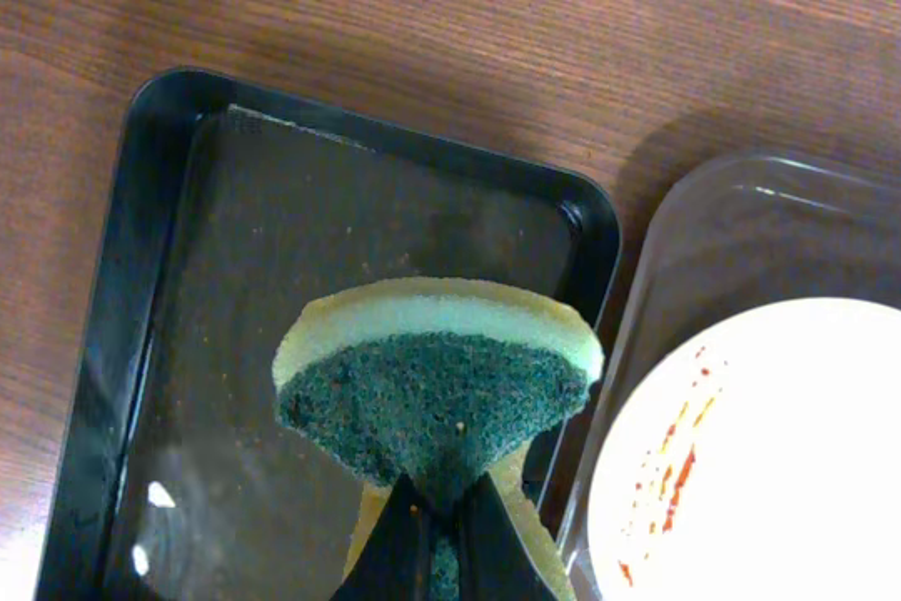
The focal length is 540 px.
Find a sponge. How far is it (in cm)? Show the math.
Position in the image: (432, 368)
Endpoints: (388, 485), (471, 281)
Apparent size = √((471 - 388)² + (485 - 281)²) = 220 px
Physical size ≈ 3.6 cm
Distance from the camera = focal length · physical size / apparent size = 540 · 3.6 / 220 = 8.8 cm
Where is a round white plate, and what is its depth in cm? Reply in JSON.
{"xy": [818, 398], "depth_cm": 24.7}
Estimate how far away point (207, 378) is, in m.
0.25
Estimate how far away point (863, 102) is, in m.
0.23
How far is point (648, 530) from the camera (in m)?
0.26
